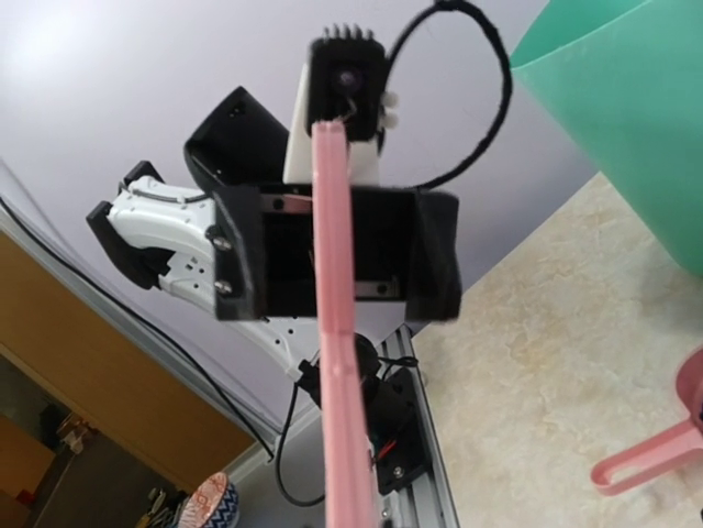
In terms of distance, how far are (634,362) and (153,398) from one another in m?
1.455

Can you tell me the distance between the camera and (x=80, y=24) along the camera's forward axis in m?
0.690

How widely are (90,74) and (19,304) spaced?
103.4 centimetres

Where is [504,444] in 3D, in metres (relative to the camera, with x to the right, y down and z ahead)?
(0.153, 0.174, 0.515)

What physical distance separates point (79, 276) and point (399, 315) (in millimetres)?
497

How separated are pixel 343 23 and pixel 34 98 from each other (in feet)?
1.482

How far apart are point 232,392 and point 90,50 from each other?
1.862 feet

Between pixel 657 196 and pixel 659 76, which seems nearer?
pixel 659 76

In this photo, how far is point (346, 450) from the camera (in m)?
0.109

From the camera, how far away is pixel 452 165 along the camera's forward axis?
78.5cm

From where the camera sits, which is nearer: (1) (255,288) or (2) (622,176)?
(1) (255,288)

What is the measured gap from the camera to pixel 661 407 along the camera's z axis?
40.4cm

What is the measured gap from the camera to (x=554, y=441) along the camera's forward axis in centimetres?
46.9

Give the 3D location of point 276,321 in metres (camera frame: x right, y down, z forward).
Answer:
(-0.075, 0.062, 0.598)

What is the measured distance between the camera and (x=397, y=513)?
1.824ft

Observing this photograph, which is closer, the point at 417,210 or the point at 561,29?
the point at 417,210

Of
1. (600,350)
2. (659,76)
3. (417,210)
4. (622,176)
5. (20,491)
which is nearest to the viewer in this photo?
(417,210)

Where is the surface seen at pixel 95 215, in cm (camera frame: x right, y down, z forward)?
(-25.7, -5.0, 54.4)

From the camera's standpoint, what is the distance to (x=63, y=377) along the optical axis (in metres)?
1.565

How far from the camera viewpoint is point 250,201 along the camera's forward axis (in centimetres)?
25.2

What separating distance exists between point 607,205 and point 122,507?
12.065 ft

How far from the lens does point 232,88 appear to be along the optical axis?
0.733 meters

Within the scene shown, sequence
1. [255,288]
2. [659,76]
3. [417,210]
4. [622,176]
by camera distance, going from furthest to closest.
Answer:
[622,176] > [659,76] > [417,210] > [255,288]
